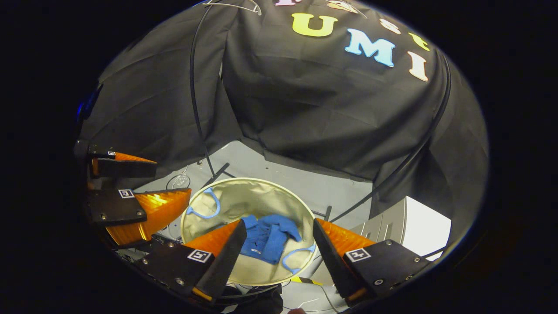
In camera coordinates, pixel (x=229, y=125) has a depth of 961 millimetres.
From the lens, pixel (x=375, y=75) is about 519 millimetres away.
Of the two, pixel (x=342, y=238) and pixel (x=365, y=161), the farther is pixel (x=365, y=161).
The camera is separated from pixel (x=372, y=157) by 853 millimetres.
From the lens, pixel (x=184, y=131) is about 726 millimetres away.
